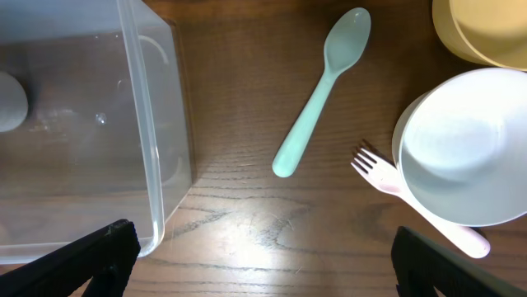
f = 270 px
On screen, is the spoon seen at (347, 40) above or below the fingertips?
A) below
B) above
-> B
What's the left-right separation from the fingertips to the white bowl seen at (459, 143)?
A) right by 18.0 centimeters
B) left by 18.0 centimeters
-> A
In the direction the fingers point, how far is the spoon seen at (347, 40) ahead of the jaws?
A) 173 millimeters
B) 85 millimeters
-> A
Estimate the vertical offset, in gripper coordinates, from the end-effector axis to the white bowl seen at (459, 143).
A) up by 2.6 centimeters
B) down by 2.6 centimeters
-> B
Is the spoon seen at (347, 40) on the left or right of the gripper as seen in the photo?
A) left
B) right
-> B
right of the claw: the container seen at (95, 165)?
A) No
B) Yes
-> A
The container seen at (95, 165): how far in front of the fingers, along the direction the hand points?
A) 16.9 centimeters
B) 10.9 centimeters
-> A
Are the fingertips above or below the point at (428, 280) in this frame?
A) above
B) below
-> A
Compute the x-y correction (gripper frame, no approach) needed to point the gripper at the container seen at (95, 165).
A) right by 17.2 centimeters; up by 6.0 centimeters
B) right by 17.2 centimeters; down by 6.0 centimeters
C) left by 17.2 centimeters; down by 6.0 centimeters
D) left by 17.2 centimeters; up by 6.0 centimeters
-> C
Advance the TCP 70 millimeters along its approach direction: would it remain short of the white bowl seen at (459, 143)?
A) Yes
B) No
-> A
